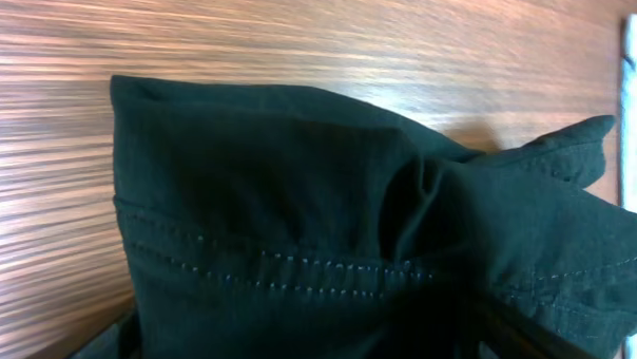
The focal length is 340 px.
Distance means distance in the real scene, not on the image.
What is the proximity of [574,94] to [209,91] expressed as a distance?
267 mm

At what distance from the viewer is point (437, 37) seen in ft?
0.537

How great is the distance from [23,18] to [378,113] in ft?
0.365

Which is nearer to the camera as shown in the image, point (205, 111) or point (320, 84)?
point (205, 111)

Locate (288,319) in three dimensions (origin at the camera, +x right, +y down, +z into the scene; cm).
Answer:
(-0.8, 3.8, 9.3)

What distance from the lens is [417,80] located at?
15.7 centimetres

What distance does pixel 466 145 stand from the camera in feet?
0.588

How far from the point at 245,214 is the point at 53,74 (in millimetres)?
60

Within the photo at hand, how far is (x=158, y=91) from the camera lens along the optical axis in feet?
0.319

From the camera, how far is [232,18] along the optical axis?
0.109m

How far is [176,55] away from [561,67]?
0.841 feet

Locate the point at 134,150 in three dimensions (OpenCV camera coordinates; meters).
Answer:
(-0.050, -0.008, 0.092)

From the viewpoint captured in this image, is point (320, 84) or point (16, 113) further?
point (320, 84)

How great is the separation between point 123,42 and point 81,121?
24mm

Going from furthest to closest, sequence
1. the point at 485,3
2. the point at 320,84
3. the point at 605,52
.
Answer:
the point at 605,52 → the point at 485,3 → the point at 320,84

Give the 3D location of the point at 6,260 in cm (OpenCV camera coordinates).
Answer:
(-7.5, 1.9, 8.1)

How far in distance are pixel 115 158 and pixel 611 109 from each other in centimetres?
36.9

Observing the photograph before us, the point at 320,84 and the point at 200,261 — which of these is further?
the point at 320,84

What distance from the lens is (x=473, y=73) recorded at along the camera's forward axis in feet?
0.592

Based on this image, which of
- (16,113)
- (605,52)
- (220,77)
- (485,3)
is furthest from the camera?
(605,52)

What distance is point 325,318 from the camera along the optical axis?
0.310ft

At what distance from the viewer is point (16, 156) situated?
81mm

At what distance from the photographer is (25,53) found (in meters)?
0.082
